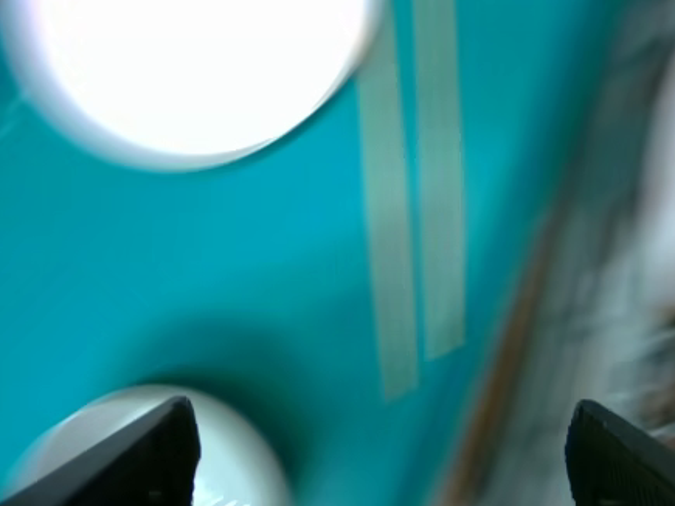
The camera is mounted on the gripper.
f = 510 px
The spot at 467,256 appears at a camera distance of 265 mm.
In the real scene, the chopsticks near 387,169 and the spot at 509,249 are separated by 78 mm, point to point.
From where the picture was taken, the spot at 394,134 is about 272 mm away.
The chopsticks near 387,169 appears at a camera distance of 272 mm.
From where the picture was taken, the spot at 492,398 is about 262 mm away.
